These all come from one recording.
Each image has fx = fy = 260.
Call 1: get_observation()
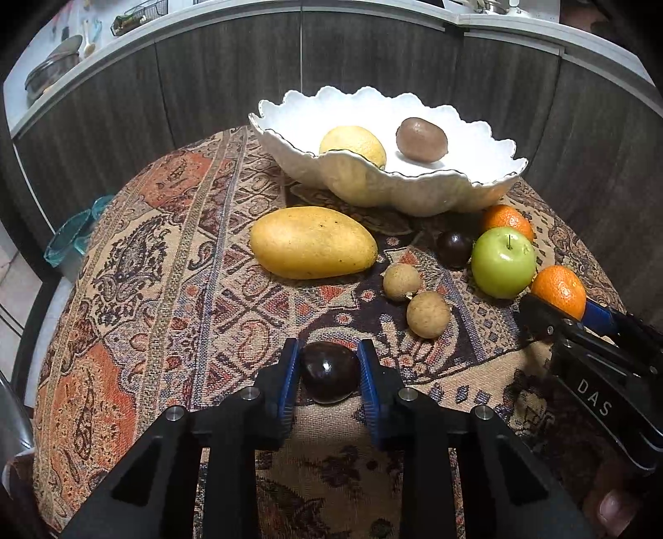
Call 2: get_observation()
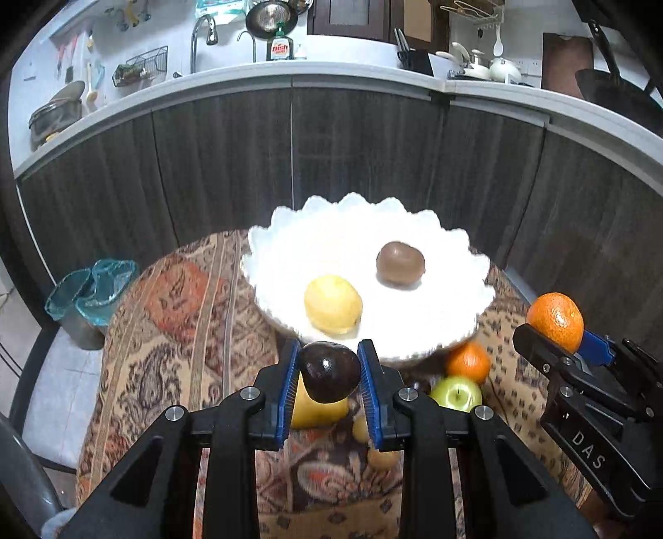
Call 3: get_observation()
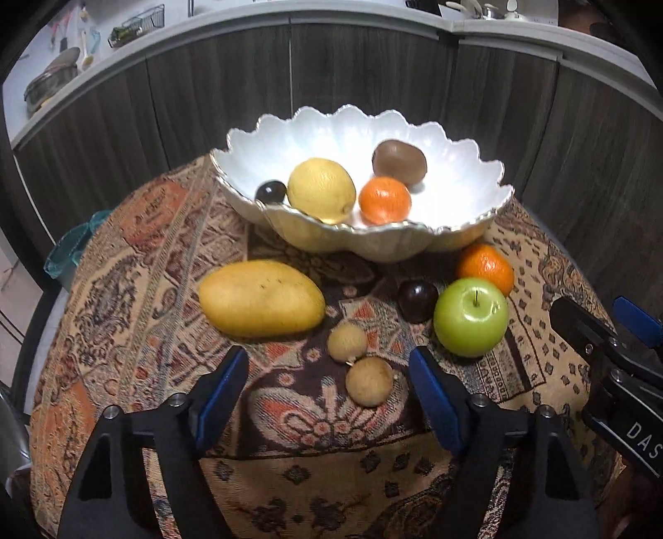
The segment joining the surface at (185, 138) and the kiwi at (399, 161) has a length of 0.658 metres.
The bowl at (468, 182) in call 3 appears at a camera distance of 0.232 metres.
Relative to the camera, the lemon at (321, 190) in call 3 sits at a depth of 0.181 metres.
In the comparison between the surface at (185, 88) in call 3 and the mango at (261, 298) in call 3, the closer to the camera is the mango at (261, 298) in call 3.
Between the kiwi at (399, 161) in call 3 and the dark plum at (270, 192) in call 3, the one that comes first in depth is the dark plum.
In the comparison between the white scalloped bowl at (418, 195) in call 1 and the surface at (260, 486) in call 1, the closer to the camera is the surface at (260, 486) in call 1.
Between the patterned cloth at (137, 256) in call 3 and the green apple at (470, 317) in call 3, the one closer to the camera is the green apple.
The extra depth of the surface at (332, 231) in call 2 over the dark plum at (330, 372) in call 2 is 0.278 metres.
